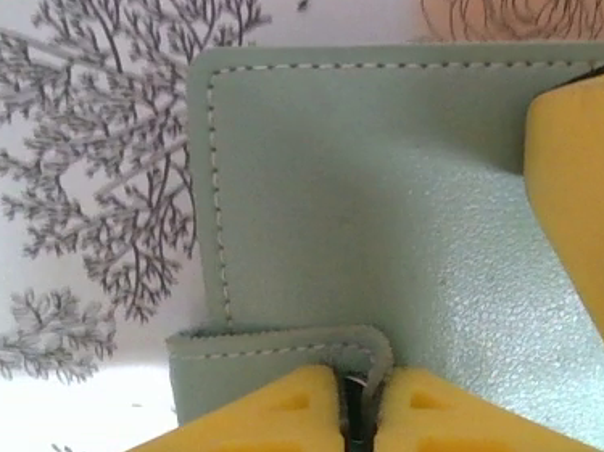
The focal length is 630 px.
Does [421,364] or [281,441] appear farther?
[421,364]

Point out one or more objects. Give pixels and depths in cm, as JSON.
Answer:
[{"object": "flat grey-green stitched card holder", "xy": [371, 201], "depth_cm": 9.7}]

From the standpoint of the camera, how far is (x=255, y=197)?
0.098 metres

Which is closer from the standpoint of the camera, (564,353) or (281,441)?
(281,441)

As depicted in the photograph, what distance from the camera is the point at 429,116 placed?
93 mm

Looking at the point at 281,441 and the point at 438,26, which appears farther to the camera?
the point at 438,26

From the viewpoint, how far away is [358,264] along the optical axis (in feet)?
0.329

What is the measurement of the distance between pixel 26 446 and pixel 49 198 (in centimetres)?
4.6

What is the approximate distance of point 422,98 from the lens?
9.2cm

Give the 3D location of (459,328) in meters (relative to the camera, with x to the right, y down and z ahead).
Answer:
(0.026, 0.017, 0.103)

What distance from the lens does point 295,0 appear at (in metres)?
0.095

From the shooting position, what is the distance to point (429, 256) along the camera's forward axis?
0.326ft

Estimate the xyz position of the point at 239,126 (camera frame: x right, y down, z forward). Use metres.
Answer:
(-0.010, -0.015, 0.096)

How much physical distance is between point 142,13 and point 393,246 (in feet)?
0.174

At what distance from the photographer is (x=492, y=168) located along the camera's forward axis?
0.310ft

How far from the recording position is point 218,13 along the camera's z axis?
9.6 cm

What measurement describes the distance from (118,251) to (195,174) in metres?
0.020
